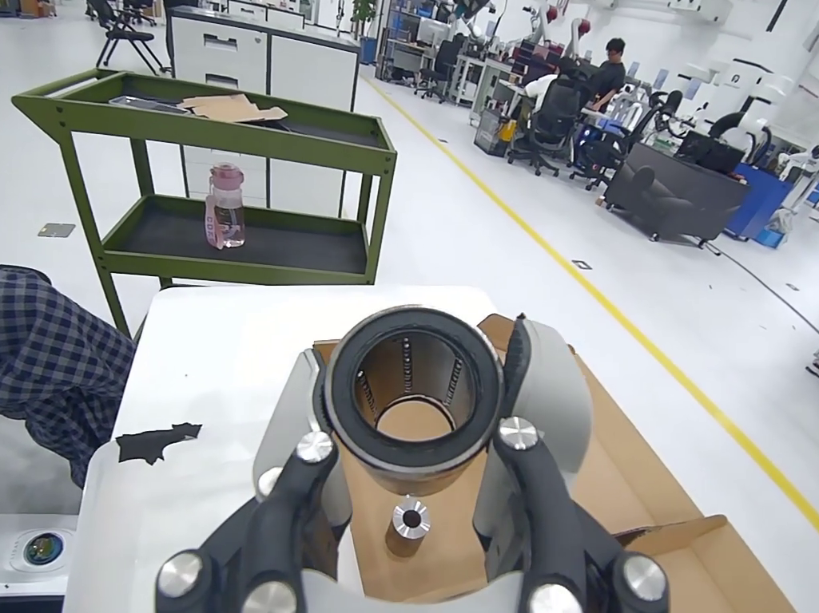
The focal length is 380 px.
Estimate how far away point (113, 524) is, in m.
0.342
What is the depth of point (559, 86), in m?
3.447
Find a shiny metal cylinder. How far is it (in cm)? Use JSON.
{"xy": [408, 527], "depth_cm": 35.8}
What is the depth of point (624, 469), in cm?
52.4
